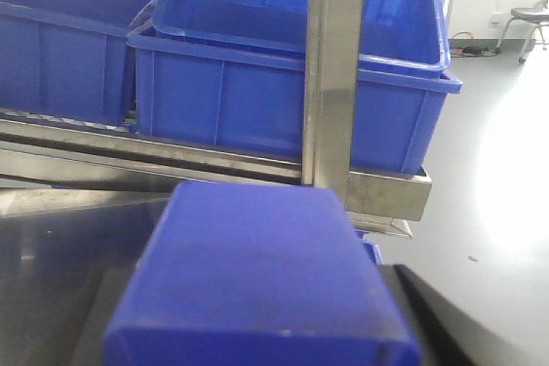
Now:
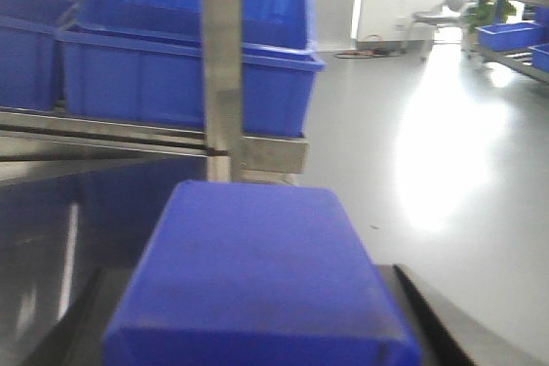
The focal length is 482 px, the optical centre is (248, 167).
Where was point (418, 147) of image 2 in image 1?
[521, 164]
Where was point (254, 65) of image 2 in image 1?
[366, 83]
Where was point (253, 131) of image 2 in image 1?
[360, 165]
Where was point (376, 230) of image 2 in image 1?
[475, 263]
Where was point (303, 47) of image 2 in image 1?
[433, 61]
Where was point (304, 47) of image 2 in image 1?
[435, 61]
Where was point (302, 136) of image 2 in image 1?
[423, 173]
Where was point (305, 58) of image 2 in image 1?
[436, 75]
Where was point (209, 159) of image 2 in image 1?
hidden
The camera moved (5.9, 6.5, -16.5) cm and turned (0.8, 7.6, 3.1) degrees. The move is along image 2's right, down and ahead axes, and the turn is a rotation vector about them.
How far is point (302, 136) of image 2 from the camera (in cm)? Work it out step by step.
In image 1: (423, 173)
Lens distortion: small
Corrected for the turn = (423, 173) rotated by (-0.8, -7.6, -3.1) degrees = (354, 172)
Parallax in x = 354 - 302 = 52 px
Pixels from centre = 354 - 248 = 106 px
Depth = (focal length × move right - pixels from centre × move ahead) / parallax = (482 × 5.9 - 106 × (-16.5)) / 52 = (2843.8 - (-1749)) / 52 = 4592.8 / 52 = 88.3 cm
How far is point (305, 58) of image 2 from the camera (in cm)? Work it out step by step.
In image 1: (436, 75)
Lens distortion: small
Corrected for the turn = (436, 75) rotated by (-0.8, -7.6, -3.1) degrees = (360, 78)
Parallax in x = 360 - 305 = 55 px
Pixels from centre = 360 - 248 = 112 px
Depth = (focal length × move right - pixels from centre × move ahead) / parallax = (482 × 5.9 - 112 × (-16.5)) / 55 = (2843.8 - (-1848)) / 55 = 4691.8 / 55 = 85.3 cm
